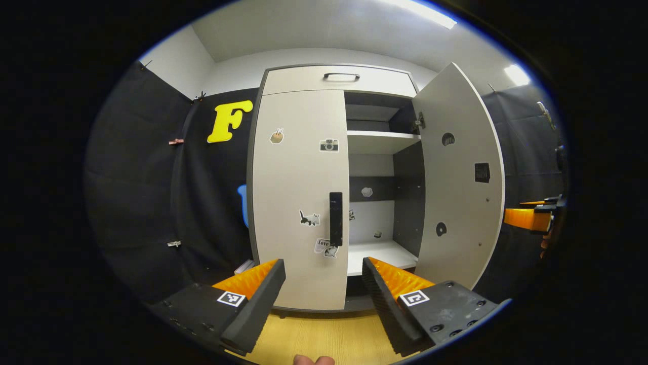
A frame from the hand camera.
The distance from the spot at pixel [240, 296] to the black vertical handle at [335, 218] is 30.7 centimetres.
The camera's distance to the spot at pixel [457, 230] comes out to 27.8 centimetres.
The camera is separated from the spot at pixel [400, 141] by 47.6 centimetres.
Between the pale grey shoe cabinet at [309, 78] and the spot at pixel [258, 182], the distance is 40.3 centimetres.
